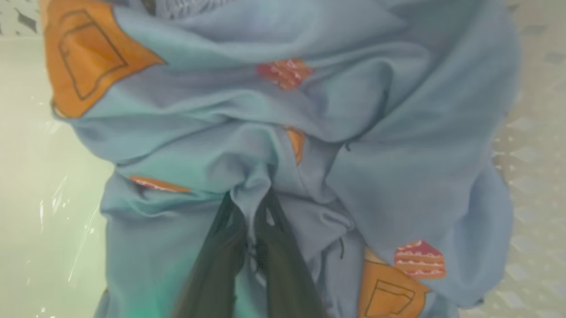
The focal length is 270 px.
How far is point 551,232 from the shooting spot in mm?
156

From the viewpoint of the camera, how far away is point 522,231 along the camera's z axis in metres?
0.16

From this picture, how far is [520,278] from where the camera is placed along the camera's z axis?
0.17 metres

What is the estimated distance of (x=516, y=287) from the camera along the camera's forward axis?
17.1 centimetres

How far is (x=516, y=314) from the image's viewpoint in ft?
0.57

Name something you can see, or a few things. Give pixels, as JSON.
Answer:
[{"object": "clothes", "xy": [291, 116]}]

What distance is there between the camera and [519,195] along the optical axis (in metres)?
0.15
